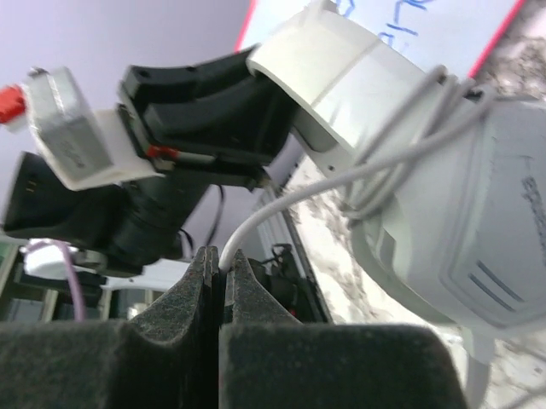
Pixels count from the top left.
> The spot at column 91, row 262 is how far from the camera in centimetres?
From the viewpoint of this photo, the spot at column 91, row 262 is 31.4cm away.
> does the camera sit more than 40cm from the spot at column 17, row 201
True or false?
false
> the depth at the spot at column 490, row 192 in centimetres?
The camera is separated from the spot at column 490, row 192 by 14.4cm.
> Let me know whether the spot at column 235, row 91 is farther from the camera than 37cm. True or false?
false
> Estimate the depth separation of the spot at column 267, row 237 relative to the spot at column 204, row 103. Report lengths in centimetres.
The front-to-back separation from the spot at column 204, row 103 back to the spot at column 267, row 237 is 61.7cm.
